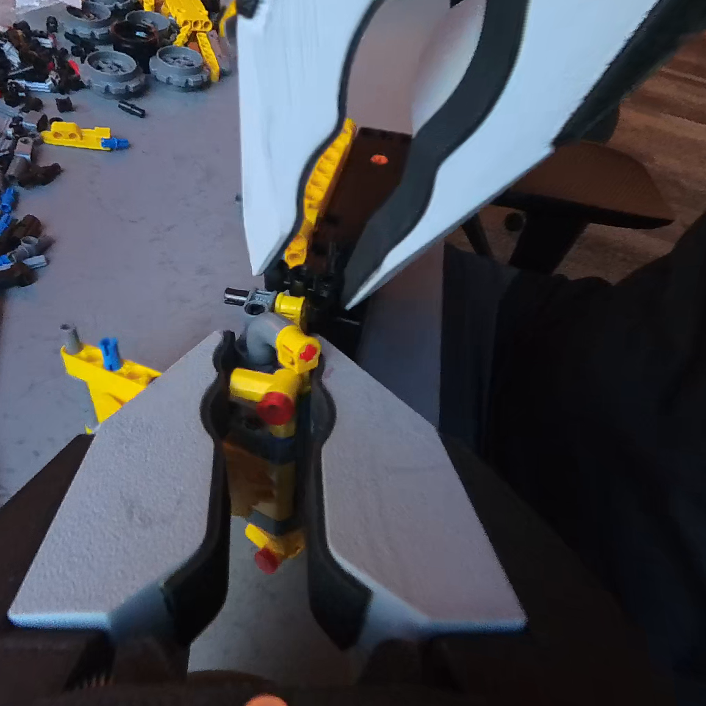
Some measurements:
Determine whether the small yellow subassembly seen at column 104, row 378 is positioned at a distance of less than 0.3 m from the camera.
Yes.
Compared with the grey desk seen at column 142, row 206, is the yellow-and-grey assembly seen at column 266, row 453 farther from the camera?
No.
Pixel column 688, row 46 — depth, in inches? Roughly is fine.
I'd estimate 121 in.
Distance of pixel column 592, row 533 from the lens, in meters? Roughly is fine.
I'd say 0.25 m.
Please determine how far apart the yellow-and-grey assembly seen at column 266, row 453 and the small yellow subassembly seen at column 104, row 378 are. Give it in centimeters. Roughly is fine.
Straight line: 5 cm.
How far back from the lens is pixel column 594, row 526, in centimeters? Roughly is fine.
Estimated at 25 cm.
